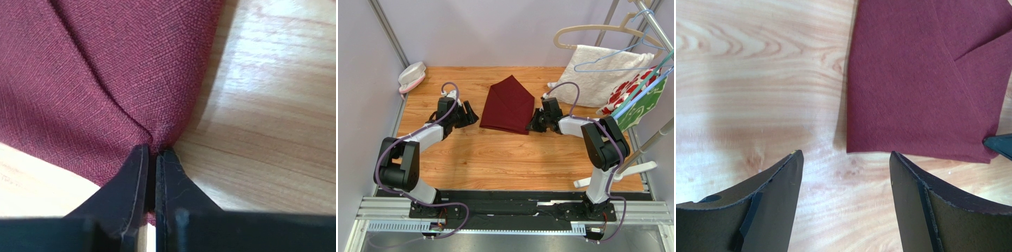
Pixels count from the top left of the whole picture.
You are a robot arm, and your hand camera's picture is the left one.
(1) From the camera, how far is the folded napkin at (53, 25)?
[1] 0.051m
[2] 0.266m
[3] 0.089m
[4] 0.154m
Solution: [4]
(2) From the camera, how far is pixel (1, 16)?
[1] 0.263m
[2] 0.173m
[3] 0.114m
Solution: [2]
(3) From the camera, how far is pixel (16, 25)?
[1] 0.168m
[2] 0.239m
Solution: [1]
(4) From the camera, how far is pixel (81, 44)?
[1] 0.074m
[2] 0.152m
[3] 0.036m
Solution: [2]
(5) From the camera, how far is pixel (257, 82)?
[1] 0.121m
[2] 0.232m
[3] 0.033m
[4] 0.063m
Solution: [1]
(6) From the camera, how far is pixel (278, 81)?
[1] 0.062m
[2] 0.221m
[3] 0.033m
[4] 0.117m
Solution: [4]
